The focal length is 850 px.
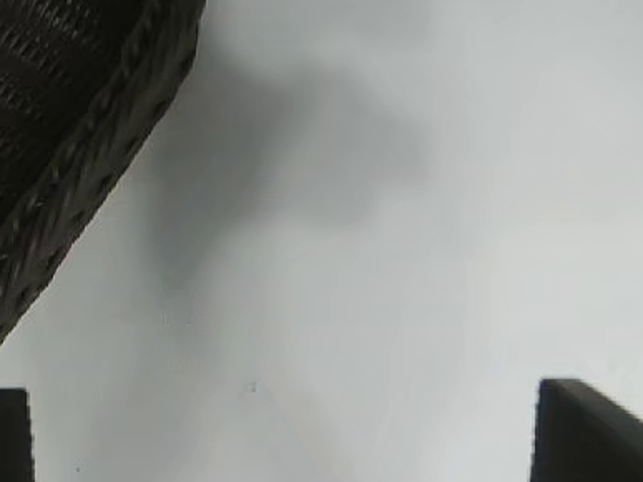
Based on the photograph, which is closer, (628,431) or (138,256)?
(628,431)

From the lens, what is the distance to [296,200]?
350mm

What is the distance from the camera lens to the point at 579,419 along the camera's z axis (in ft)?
0.353

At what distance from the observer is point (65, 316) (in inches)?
14.54

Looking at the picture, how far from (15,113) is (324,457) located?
19.4 centimetres

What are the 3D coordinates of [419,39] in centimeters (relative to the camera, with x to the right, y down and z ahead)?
(3.9, -8.0, 34.1)

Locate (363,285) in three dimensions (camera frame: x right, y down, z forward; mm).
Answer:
(17, 18, 343)

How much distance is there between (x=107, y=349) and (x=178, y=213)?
67mm

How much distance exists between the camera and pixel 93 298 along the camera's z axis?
1.203 feet

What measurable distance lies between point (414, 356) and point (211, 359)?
0.276ft

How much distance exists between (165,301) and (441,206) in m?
0.122

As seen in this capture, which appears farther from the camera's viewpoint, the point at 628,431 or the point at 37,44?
the point at 37,44

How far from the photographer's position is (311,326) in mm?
347

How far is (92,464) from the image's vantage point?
36.5 cm

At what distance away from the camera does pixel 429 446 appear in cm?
33.7

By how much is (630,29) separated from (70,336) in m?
0.258

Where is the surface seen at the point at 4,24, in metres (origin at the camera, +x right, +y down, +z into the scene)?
(-0.138, -0.094, 0.363)

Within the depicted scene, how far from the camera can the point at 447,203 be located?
33.8 centimetres

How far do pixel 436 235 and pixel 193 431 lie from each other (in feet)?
0.425

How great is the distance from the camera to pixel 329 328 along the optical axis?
346 millimetres
